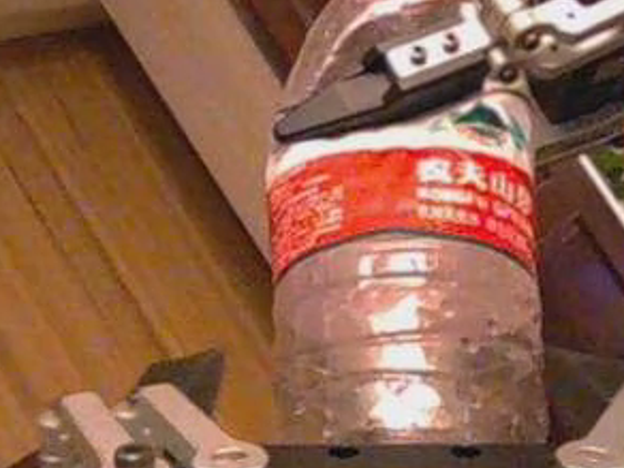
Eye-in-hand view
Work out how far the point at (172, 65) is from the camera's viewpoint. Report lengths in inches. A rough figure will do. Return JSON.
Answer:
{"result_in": 102}
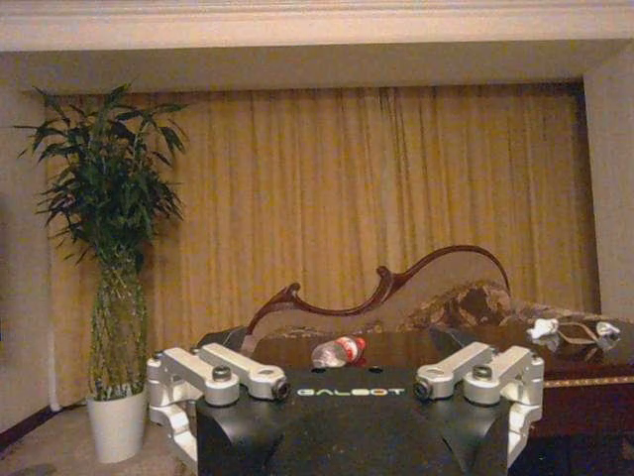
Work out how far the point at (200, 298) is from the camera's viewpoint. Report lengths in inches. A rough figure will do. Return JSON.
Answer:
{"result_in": 115}
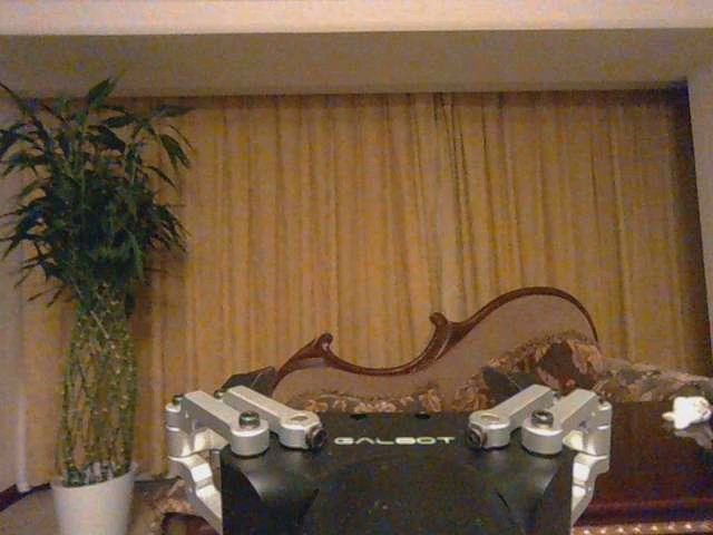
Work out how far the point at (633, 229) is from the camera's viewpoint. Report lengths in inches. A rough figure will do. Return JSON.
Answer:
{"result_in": 111}
